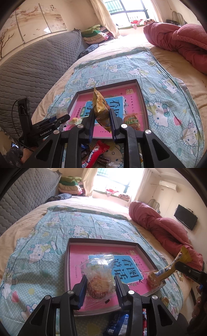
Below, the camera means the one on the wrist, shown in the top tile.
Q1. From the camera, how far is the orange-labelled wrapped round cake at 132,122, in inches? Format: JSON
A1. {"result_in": 7.2}

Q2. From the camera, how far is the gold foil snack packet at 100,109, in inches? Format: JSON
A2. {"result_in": 4.1}

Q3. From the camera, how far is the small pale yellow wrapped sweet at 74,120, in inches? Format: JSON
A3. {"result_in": 10.1}

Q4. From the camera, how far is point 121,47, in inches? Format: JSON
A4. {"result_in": 31.0}

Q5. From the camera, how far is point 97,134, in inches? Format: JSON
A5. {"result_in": 8.7}

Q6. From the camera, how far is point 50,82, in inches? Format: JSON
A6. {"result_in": 27.1}

